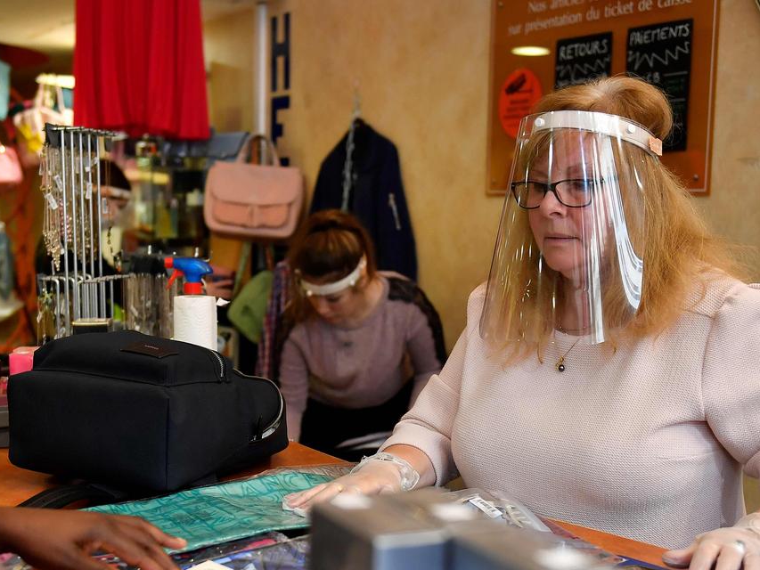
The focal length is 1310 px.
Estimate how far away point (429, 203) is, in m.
2.805
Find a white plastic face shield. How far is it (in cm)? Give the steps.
Pixel: (571, 230)
Edges: (535, 346), (600, 113)
Apparent span = √((600 − 535)² + (346 − 113)²) = 242 px
Real span ≈ 26.4 cm
Distance from the camera = focal length × real span / apparent span = 1310 × 26.4 / 242 = 142.9 cm
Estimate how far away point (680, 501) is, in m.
1.374
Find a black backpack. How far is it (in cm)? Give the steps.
Pixel: (141, 413)
Edges: (11, 406), (284, 420)
Apparent span = √((284 − 11)² + (420 − 406)²) = 273 px
Real span ≈ 28.7 cm
Distance from the camera = focal length × real span / apparent span = 1310 × 28.7 / 273 = 137.7 cm
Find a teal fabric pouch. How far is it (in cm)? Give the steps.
Pixel: (230, 507)
Edges: (86, 509), (348, 470)
Apparent span = √((348 − 86)² + (509 − 470)²) = 265 px
Real span ≈ 26.2 cm
Distance from the camera = focal length × real span / apparent span = 1310 × 26.2 / 265 = 129.5 cm
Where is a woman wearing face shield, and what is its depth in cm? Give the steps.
Pixel: (352, 340)
Edges: (343, 212), (356, 457)
Apparent span = √((356 − 343)² + (457 − 212)²) = 245 px
Real span ≈ 47.0 cm
Distance from the camera = focal length × real span / apparent span = 1310 × 47.0 / 245 = 251.3 cm
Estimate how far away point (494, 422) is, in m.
1.477
